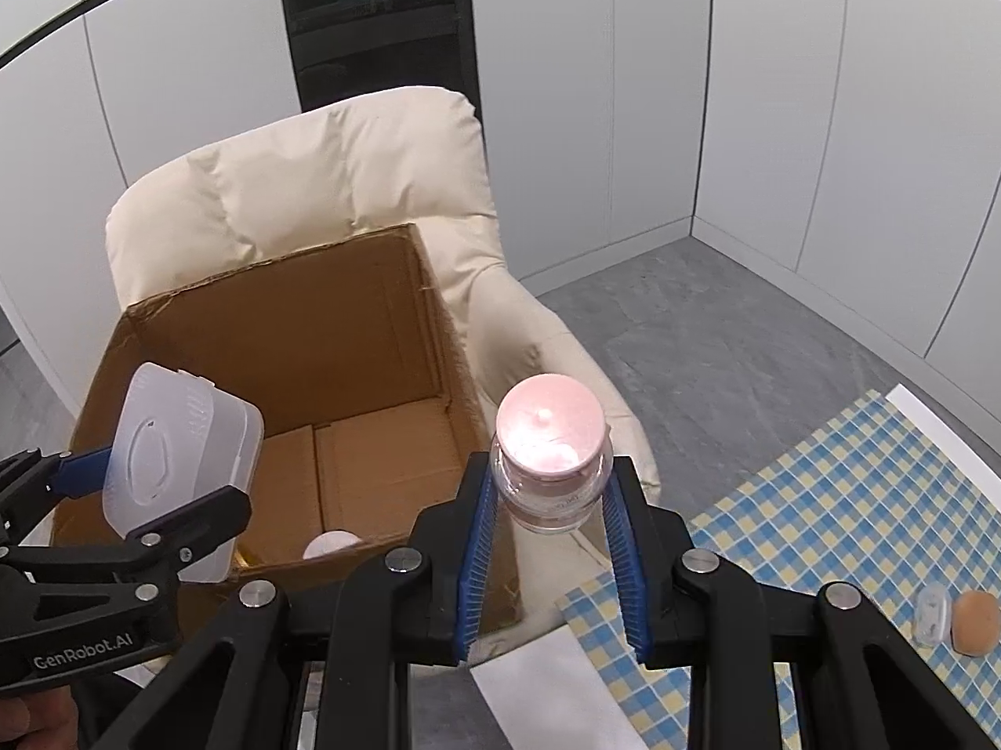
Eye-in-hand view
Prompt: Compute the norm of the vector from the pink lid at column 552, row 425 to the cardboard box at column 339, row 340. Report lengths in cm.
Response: 39.9

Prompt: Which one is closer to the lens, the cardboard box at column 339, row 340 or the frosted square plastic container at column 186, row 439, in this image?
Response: frosted square plastic container

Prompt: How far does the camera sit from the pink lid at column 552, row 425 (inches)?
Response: 3.6

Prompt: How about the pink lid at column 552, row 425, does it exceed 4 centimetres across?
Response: No.

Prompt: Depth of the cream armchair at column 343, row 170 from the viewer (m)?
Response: 0.536

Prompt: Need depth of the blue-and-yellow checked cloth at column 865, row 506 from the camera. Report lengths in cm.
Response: 35.8

